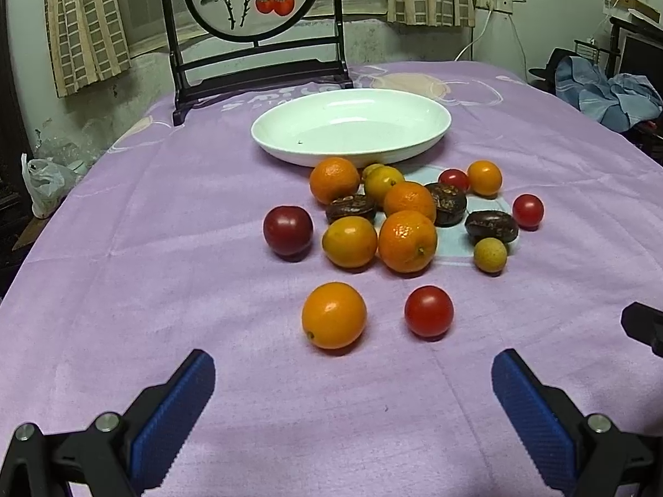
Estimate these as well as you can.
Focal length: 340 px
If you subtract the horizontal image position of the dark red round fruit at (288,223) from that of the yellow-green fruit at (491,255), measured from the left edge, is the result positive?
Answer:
Yes
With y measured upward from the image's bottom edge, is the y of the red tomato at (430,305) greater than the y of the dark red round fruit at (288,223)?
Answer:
No
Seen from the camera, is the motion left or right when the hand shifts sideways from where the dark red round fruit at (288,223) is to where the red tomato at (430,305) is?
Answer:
Right
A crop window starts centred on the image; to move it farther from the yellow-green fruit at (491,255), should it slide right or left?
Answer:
Left
